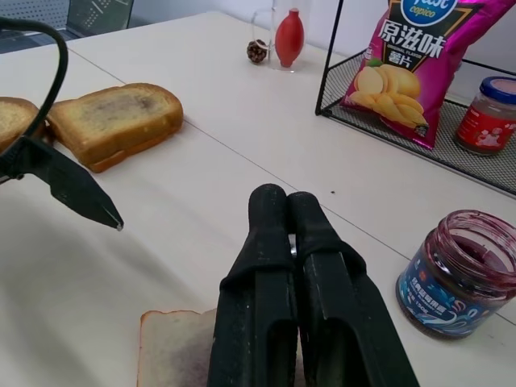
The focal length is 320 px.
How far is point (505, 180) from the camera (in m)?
0.359
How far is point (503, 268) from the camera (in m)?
0.187
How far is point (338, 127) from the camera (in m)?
0.423
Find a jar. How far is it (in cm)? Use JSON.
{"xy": [463, 271], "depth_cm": 18.5}
